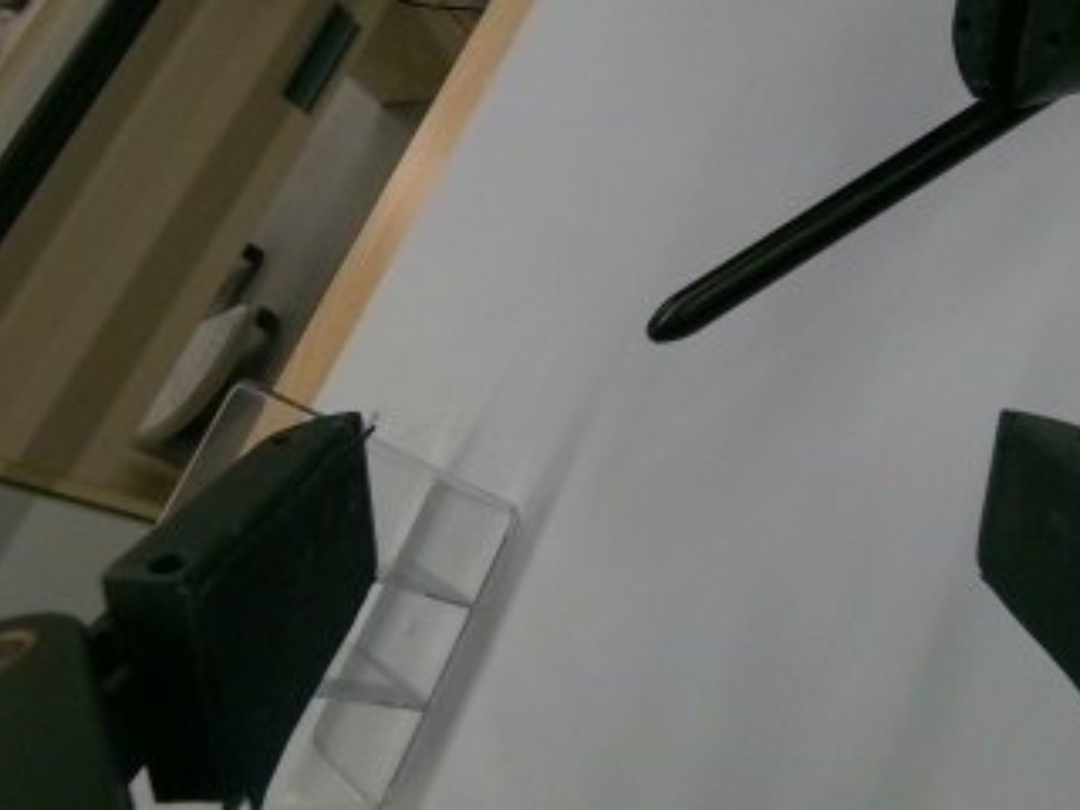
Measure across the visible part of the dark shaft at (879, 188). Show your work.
Real span: about 7.2 cm
Edge pixels: (650, 336), (1007, 106)
Span in pixels = sqrt((1007 - 650)^2 + (336 - 106)^2) = 425 px
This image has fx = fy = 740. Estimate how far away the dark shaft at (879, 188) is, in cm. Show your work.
Distance = focal length * real span / span in pixels = 740 * 7.2 / 425 = 12.5 cm
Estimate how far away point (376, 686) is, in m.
0.261
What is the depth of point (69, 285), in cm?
118.3
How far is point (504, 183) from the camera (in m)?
0.405
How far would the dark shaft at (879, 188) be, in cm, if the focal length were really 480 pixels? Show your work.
Distance = focal length * real span / span in pixels = 480 * 7.2 / 425 = 8.1 cm
